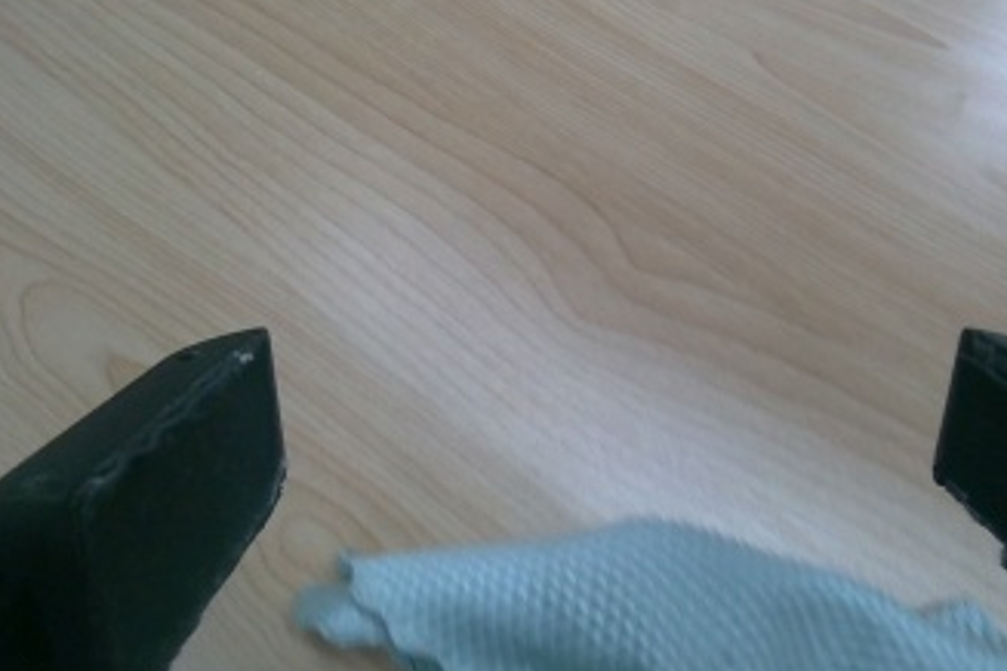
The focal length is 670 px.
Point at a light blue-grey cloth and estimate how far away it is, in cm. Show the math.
Pixel: (666, 601)
Edge pixels: (297, 600), (965, 600)
Size in pixels = 965 - 297 = 668 px
Actual size: about 16.2 cm
Depth = focal length * actual size / size in pixels = 670 * 16.2 / 668 = 16.2 cm
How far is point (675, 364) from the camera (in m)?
0.192
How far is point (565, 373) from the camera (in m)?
0.191
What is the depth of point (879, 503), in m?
0.172
